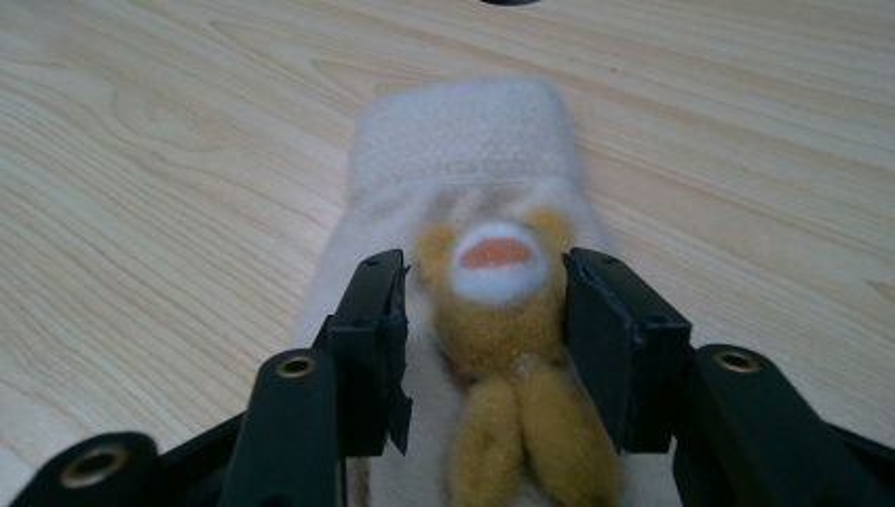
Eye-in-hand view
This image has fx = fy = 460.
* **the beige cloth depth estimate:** 152 mm
